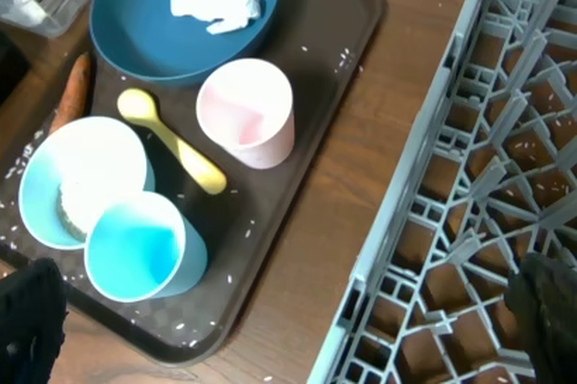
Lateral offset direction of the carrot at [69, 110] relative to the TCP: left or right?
Left.
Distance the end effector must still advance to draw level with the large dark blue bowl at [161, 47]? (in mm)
About 417 millimeters.
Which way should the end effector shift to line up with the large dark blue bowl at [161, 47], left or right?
Left.
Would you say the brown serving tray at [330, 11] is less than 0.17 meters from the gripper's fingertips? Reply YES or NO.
NO.
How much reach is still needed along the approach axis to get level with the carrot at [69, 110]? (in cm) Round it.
About 36 centimeters.
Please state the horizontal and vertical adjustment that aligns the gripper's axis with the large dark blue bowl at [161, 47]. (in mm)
Left by 132 millimeters / down by 55 millimeters.
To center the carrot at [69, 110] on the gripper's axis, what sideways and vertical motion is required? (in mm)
Left by 217 millimeters / down by 105 millimeters.
